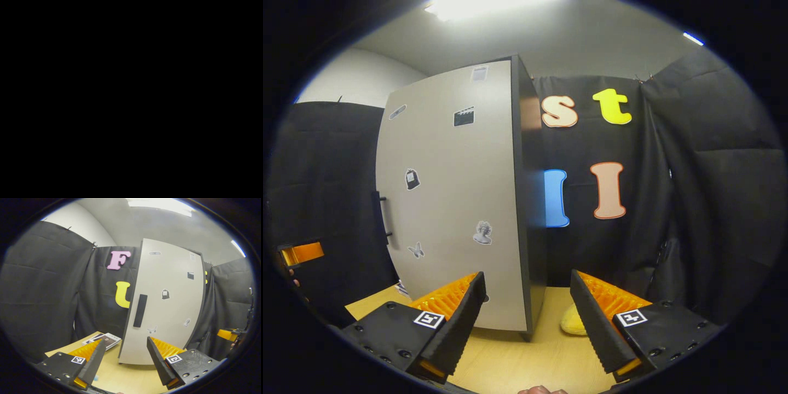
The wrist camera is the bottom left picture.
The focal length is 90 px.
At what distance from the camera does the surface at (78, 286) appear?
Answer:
102.1 cm.
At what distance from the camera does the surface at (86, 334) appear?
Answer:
99.3 cm.
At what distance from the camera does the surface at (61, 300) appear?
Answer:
78.3 cm.
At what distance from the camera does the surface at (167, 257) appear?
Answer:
40.4 cm.
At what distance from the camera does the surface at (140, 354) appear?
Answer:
40.2 cm.
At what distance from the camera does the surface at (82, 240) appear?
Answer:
92.9 cm.
